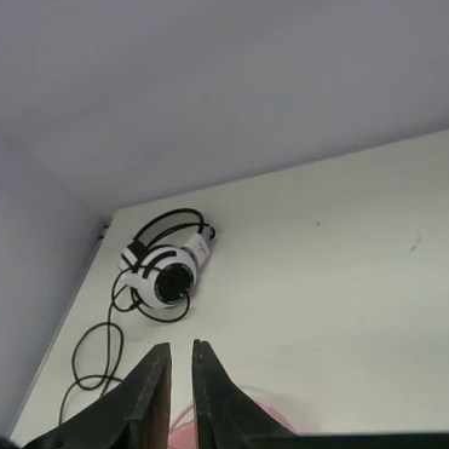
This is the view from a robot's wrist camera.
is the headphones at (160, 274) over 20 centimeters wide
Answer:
no
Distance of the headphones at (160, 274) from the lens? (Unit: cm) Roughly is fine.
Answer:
69 centimeters
